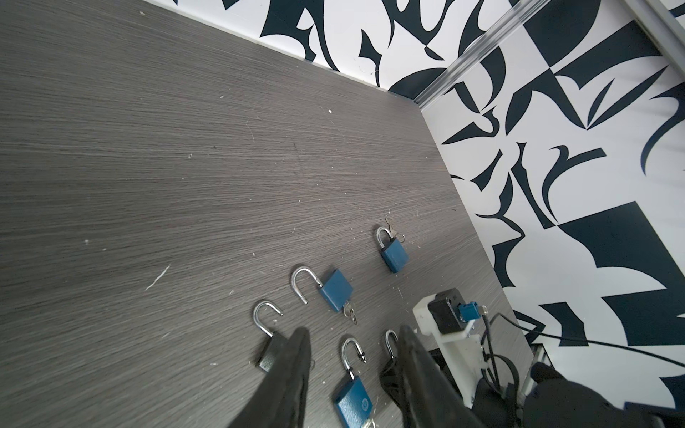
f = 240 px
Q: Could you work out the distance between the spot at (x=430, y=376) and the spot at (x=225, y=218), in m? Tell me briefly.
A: About 0.257m, straight-line.
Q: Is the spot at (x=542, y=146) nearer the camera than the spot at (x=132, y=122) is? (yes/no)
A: No
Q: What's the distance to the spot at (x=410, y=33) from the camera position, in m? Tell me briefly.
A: Estimated at 0.562m.
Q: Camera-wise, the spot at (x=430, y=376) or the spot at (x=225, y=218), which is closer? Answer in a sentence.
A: I'd say the spot at (x=430, y=376).
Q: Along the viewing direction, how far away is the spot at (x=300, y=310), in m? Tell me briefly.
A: Maybe 0.277m.
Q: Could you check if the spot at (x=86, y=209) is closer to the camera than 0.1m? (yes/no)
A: No
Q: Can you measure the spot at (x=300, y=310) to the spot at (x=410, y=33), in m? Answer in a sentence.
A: They're about 0.600m apart.
